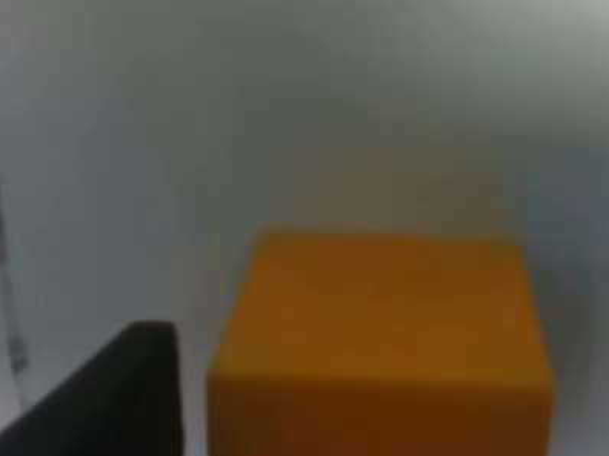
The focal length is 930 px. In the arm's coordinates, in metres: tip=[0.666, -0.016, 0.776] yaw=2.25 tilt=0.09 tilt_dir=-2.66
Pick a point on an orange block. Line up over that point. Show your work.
Orange block: at (380, 361)
Going straight down, the gripper lands at: (426, 356)
Offset right in the image ≈ -0.005 m
Offset up in the image ≈ 0.011 m
Image right, in the arm's axes = (cos(yaw), sin(yaw)) = (cos(2.25), sin(2.25)) = (-0.628, 0.778)
Image up, in the arm's axes = (-sin(yaw), cos(yaw)) = (-0.778, -0.628)
Move = offset right × image right + offset up × image up = -0.005 × (-0.628, 0.778) + 0.011 × (-0.778, -0.628) = (-0.005, -0.011) m
Goal = tip + move = (0.666, -0.016) + (-0.005, -0.011) = (0.661, -0.027) m
Distance to move = √((-0.005)² + (-0.011)²) = 0.012 m
Lined up to begin with (within 0.02 m)? 0.012 < 0.02, so yes
